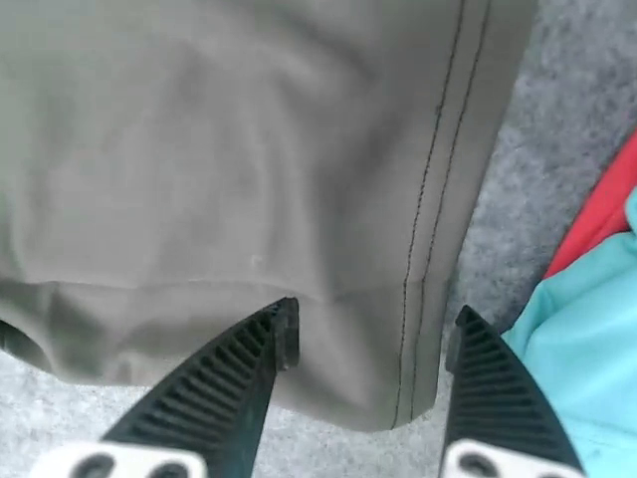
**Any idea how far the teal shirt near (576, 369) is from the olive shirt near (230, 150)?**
Roughly 0.14 m

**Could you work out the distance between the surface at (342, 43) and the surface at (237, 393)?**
Roughly 0.11 m

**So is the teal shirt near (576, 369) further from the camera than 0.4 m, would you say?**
No

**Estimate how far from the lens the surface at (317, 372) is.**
Roughly 0.19 m

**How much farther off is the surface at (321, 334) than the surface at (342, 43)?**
Roughly 0.05 m

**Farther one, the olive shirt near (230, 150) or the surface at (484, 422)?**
The olive shirt near (230, 150)

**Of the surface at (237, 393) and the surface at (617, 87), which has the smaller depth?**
The surface at (237, 393)

